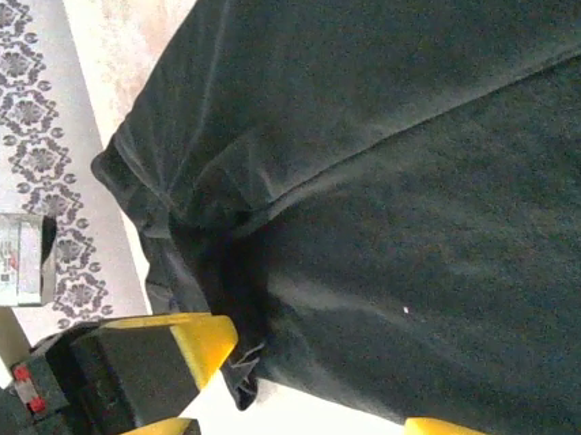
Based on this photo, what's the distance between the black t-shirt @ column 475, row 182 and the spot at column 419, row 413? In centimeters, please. Straight line: 10.6 cm.
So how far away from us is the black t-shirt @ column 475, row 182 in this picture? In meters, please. The depth is 0.168 m.
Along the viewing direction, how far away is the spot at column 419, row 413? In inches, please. Approximately 8.6 in.
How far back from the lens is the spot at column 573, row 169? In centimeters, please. Depth: 13.8 cm.
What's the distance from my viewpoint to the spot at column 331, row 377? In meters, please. Maybe 0.271 m.
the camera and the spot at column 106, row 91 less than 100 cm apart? Yes.
